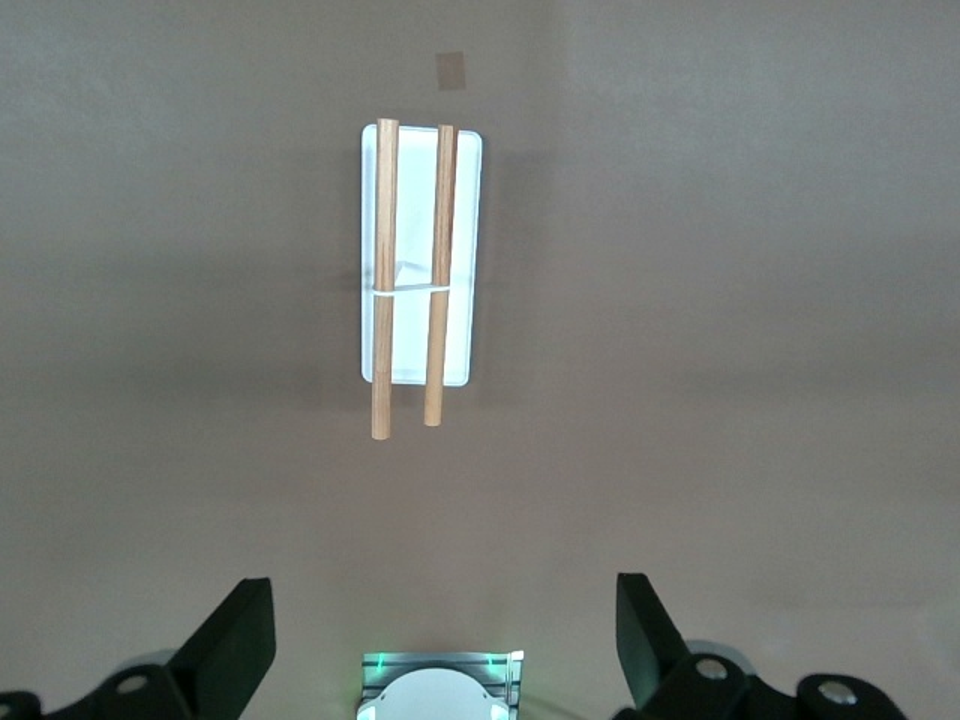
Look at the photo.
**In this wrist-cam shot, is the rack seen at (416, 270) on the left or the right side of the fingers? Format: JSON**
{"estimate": "left"}

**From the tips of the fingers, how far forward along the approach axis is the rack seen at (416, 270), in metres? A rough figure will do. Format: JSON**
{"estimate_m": 0.39}

